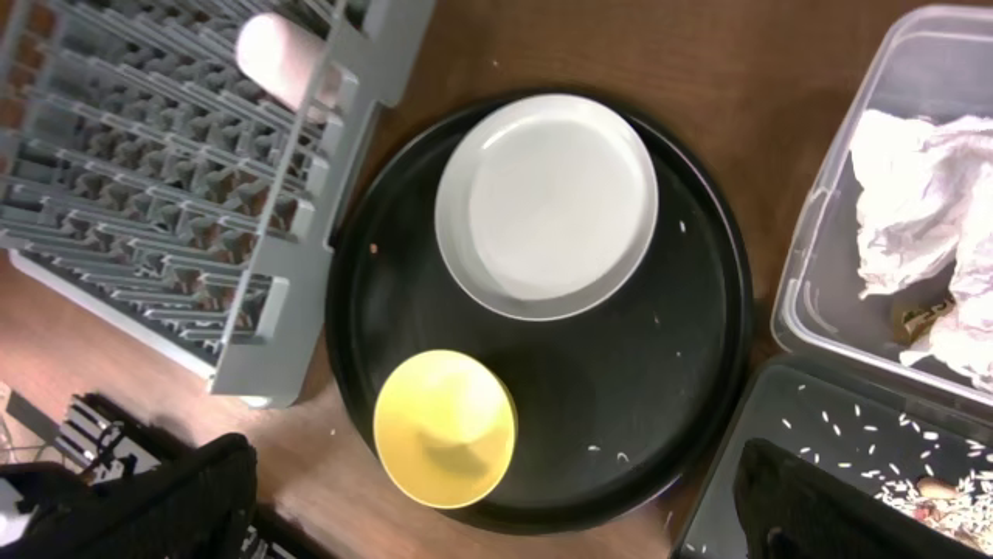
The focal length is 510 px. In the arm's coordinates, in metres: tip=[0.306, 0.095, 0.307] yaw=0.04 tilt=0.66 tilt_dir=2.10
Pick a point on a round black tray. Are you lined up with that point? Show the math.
Round black tray: at (622, 374)
Spot straight below the gripper: (634, 379)
Error right in the image: about -0.009 m
Error up in the image: about 0.003 m
Image right, in the arm's axes = (cos(yaw), sin(yaw)) = (cos(0.04), sin(0.04)) = (0.999, 0.040)
Image up, in the arm's axes = (-sin(yaw), cos(yaw)) = (-0.040, 0.999)
Move = error right * image right + error up * image up = -0.009 * (0.999, 0.040) + 0.003 * (-0.040, 0.999) = (-0.009, 0.003) m
New position = tip + move = (0.306, 0.095) + (-0.009, 0.003) = (0.297, 0.098) m
Length of the move = sqrt((-0.009)^2 + 0.003^2) = 0.009 m
Lined up (within 0.02 m)? 0.009 < 0.02, so yes
